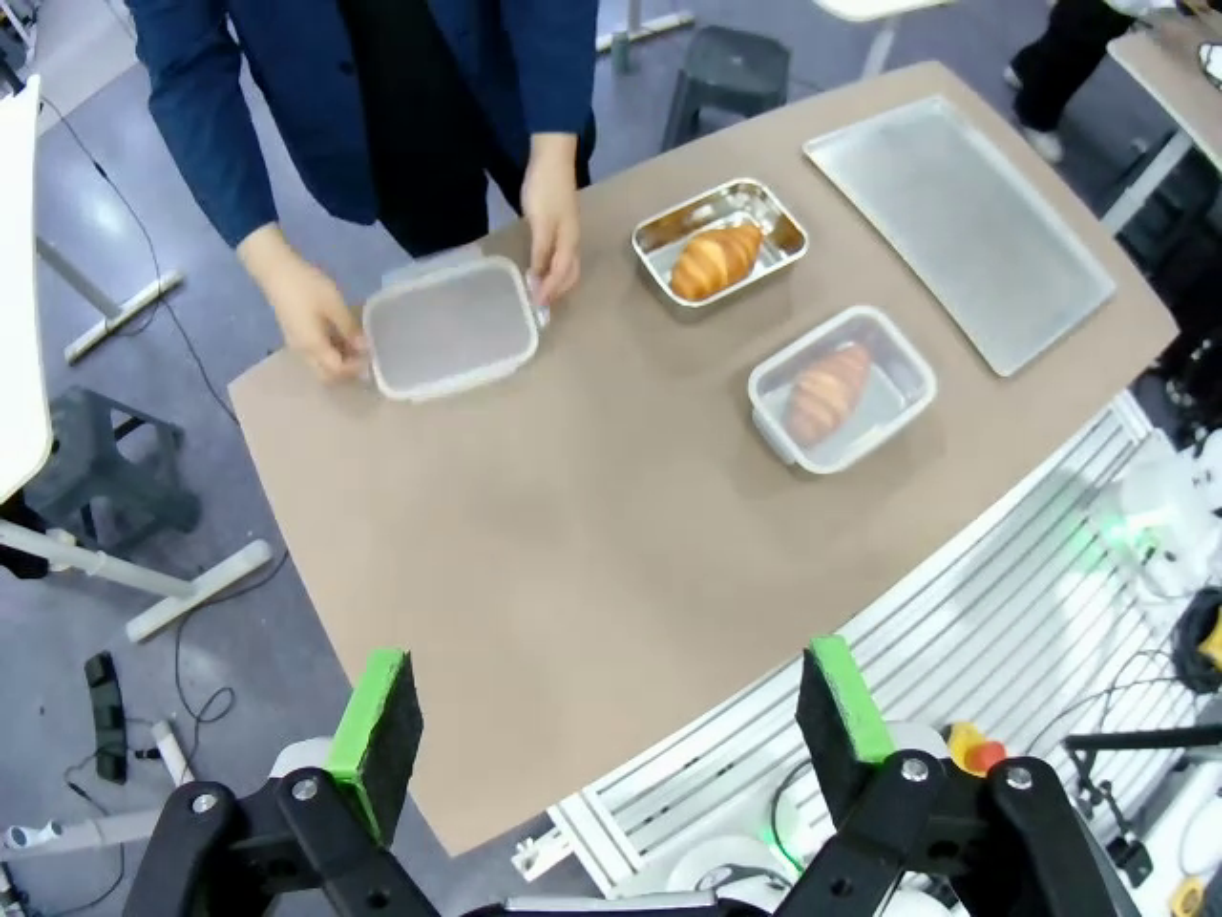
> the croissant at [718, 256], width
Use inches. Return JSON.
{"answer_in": 2.6}
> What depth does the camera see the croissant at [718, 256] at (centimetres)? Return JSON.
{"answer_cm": 74.1}
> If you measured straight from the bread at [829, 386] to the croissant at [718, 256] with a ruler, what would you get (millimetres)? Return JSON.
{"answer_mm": 190}
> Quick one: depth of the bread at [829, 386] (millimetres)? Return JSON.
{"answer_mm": 696}
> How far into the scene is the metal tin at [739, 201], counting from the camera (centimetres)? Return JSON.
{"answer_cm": 79.4}
